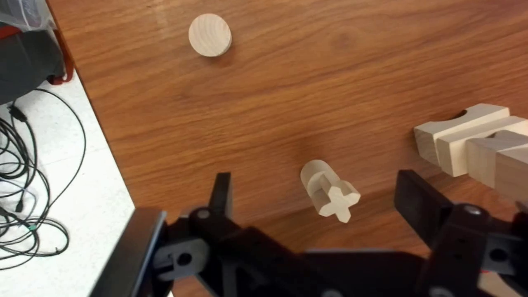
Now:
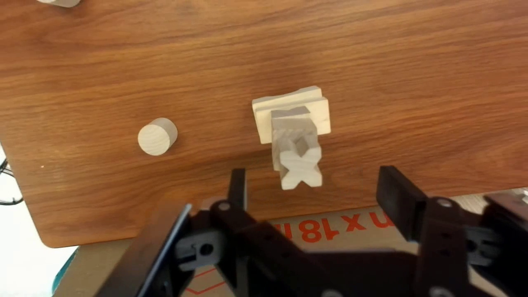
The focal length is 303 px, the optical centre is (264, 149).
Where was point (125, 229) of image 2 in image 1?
hidden
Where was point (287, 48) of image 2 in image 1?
[450, 68]
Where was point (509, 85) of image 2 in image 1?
out of view
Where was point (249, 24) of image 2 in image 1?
[411, 47]
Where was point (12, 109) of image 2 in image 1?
[151, 173]
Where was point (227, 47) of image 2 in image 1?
[386, 75]
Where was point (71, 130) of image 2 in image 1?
hidden
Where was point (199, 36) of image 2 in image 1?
[357, 68]
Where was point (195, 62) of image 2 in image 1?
[351, 96]
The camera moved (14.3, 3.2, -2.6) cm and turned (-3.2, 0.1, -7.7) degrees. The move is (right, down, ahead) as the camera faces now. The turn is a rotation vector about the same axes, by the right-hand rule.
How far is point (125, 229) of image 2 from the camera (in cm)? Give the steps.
Match in image 1: hidden, so can't triangulate
Depth by eye ≈ 33.7 cm
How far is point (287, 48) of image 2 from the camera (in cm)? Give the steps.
Match in image 1: (450, 68)
Lens distortion: small
With the camera's turn undone = (450, 68) rotated by (3.2, -0.1, 7.7) degrees = (462, 76)
Disparity in x = 462 − 287 = 175 px
Pixels from centre = 462 − 264 = 198 px
Depth = (focal length × move right − pixels from centre × move ahead) ÷ disparity = (303 × 14.3 − 198 × (-2.6)) ÷ 175 = (4332.9 − (-514.8)) ÷ 175 = 4847.7 ÷ 175 = 27.7 cm
